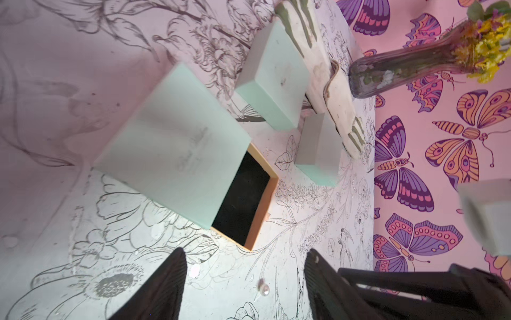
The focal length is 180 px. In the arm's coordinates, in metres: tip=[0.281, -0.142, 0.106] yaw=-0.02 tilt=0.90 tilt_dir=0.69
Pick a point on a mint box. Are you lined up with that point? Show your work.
Mint box: pixel (171, 155)
Spot straight below the gripper: (173, 221)
Gap right in the image ~ -0.017 m
Gap up in the image ~ 0.054 m
Image right, in the arm's axes = (cos(yaw), sin(yaw)) = (cos(-0.02), sin(-0.02)) = (1.000, -0.020)
Image up, in the arm's axes = (-sin(yaw), cos(yaw)) = (0.020, 1.000)
Move = gap right * image right + gap up * image up = -0.017 * (1.000, -0.020) + 0.054 * (0.020, 1.000) = (-0.016, 0.054) m
Goal = tip + move = (0.281, -0.142) + (-0.016, 0.054) = (0.265, -0.088) m
Length of the move = sqrt((-0.016)**2 + 0.054**2) = 0.056 m
Lined up (within 0.02 m)? 0.056 >= 0.02, so no
